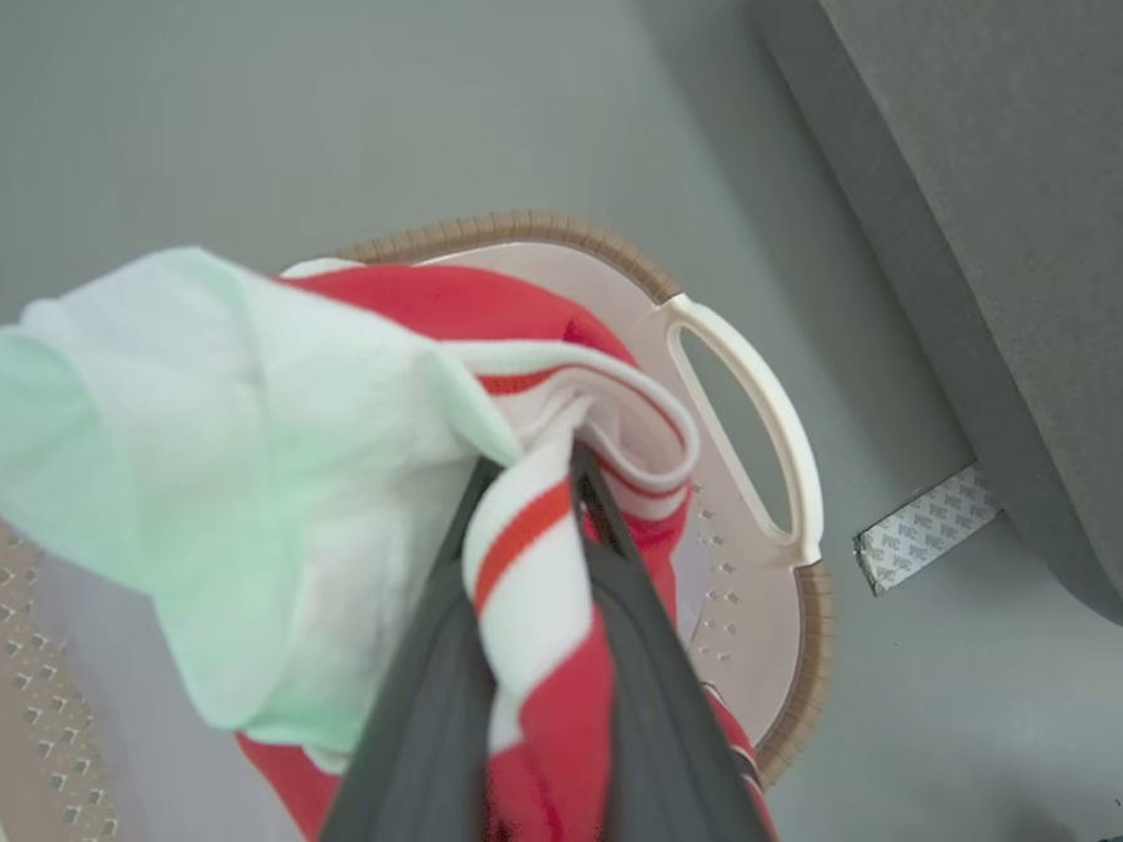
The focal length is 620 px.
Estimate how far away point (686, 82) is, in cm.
46.2
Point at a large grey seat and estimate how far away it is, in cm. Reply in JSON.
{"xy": [1102, 188], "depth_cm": 26.2}
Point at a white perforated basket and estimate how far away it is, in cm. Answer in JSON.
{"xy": [768, 623], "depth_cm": 25.0}
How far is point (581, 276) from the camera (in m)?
0.27
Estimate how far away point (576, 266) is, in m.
0.26
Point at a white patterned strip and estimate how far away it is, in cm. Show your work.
Location: (925, 527)
Edge pixels: (907, 502), (942, 554)
Apparent size = √((942 − 907)² + (554 − 502)²) = 63 px
Actual size ≈ 4.5 cm
Distance from the camera = focal length × actual size / apparent size = 620 × 4.5 / 63 = 44.3 cm
